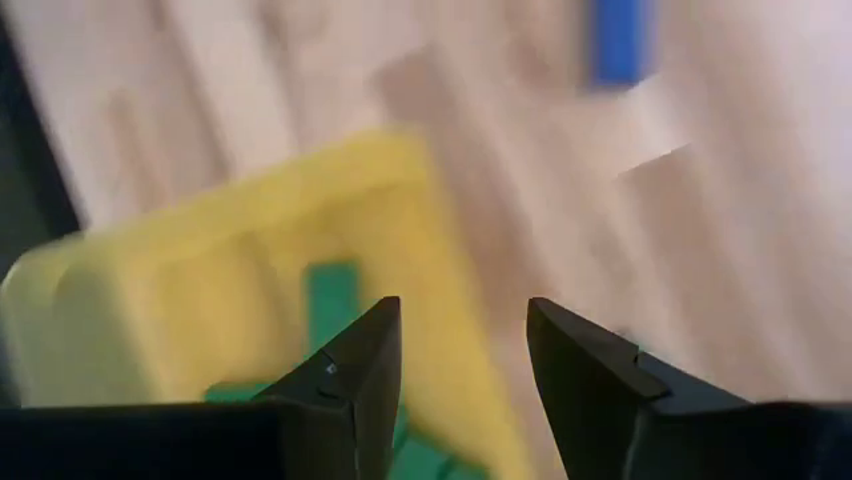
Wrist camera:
what's the in-plane offset to the blue block at (614, 64) from the tool tip's line right: 73 mm; up: 61 mm
Please tell me the depth of the blue block at (614, 64) as seen from the camera. roughly 203 mm
